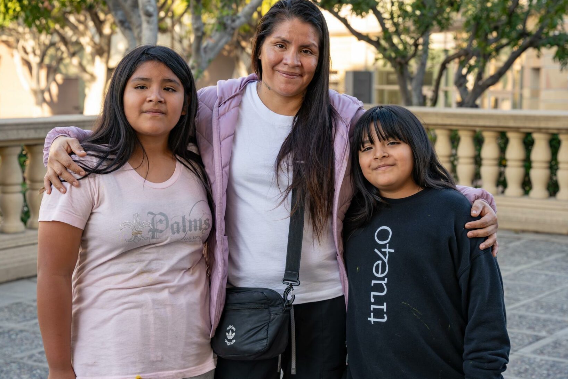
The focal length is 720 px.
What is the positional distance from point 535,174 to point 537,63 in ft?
53.1

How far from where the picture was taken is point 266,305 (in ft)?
7.94

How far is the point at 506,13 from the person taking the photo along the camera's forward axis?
10.1 meters

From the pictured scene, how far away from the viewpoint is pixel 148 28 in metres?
6.87

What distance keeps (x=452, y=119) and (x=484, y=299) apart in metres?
6.11

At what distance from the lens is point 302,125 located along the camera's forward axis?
2.56m

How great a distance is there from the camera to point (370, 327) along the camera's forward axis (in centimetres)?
245

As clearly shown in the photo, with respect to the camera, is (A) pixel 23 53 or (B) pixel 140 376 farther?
(A) pixel 23 53

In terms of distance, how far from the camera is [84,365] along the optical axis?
2241 millimetres

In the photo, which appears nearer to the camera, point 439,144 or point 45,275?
point 45,275

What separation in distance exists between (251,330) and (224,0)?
6249mm

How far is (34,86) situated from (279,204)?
88.1 ft

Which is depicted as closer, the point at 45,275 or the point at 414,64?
the point at 45,275

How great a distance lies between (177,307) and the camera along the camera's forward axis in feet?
7.56

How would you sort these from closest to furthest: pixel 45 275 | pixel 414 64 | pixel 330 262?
pixel 45 275 → pixel 330 262 → pixel 414 64

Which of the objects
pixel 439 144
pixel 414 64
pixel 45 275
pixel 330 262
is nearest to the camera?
pixel 45 275

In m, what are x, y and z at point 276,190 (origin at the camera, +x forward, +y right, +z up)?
(2.53, -0.03, 0.00)

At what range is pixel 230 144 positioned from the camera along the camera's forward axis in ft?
8.39

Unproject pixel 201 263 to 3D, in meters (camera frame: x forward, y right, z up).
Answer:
(2.47, -0.28, -0.25)

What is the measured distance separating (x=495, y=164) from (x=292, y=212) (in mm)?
6170

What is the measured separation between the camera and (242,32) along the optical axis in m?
20.0

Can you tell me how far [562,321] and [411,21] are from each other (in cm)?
701

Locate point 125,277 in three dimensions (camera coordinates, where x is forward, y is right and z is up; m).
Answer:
(2.25, -0.50, -0.27)
